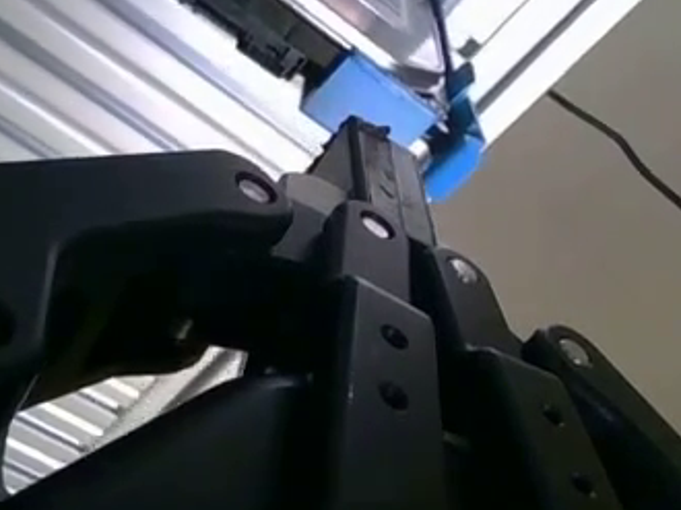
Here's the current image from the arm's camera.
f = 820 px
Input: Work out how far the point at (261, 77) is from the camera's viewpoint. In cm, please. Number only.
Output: 35.6
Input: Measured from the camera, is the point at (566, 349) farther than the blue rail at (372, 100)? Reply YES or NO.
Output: NO
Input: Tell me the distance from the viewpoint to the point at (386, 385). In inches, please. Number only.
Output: 3.4
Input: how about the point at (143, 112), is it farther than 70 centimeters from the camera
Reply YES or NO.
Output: NO
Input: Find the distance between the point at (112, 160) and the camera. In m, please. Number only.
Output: 0.101
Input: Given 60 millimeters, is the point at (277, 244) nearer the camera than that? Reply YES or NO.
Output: NO
